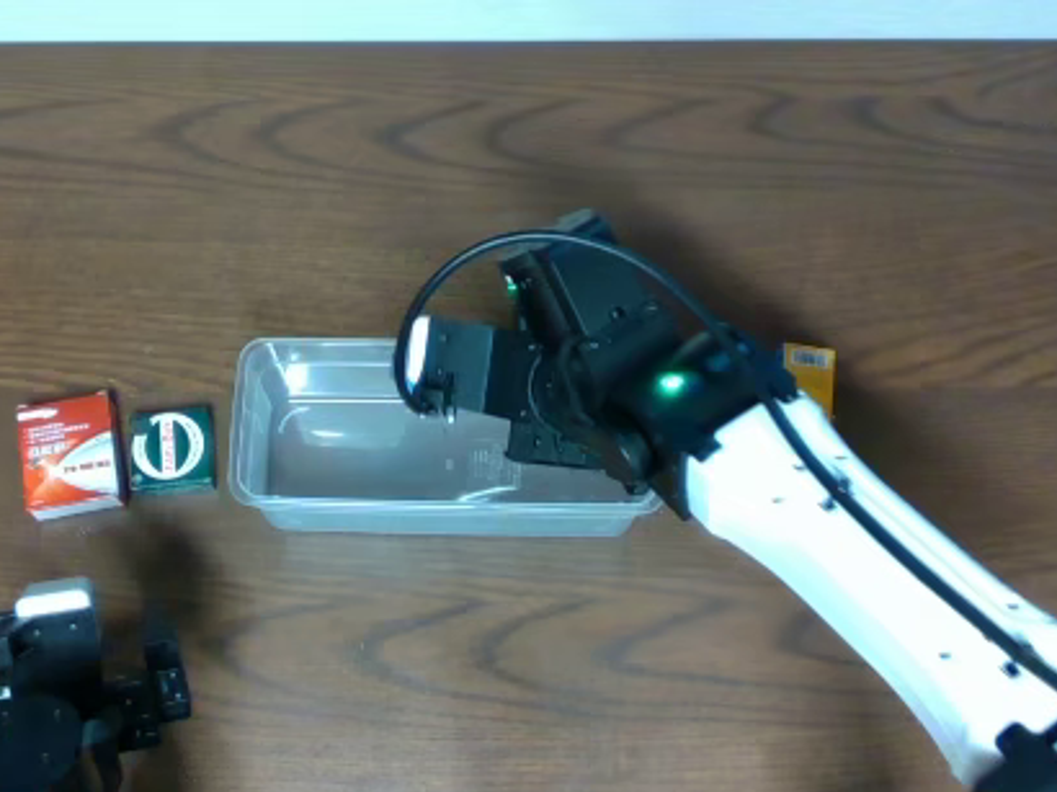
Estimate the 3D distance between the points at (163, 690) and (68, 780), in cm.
15.3
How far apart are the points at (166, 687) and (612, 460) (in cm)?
34.2
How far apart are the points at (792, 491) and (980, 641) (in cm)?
9.6
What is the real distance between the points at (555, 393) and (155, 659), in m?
0.30
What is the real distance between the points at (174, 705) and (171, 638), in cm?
5.1
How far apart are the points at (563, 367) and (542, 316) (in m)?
0.06
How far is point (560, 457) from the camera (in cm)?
73.0
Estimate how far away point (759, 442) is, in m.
0.52
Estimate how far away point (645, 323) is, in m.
0.60
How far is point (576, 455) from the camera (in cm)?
73.2
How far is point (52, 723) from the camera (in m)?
0.61
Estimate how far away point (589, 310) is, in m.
0.59
